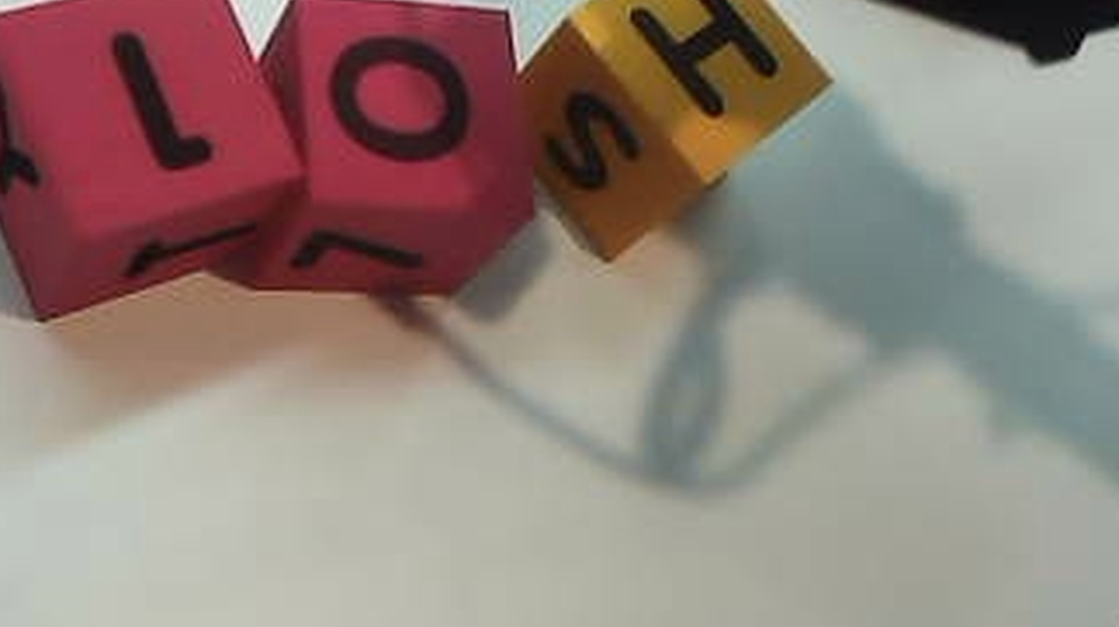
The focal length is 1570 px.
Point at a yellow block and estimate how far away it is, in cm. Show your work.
Position in the image: (670, 71)
Endpoints: (582, 5), (721, 173)
Size in the image = √((721 - 582)² + (173 - 5)²) = 218 px
Actual size ≈ 4.6 cm
Depth = focal length × actual size / size in the image = 1570 × 4.6 / 218 = 33.1 cm
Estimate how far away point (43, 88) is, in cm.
29.2
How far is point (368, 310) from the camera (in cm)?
37.0
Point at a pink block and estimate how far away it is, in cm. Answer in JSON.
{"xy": [126, 136], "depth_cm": 29.5}
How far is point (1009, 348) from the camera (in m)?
0.429
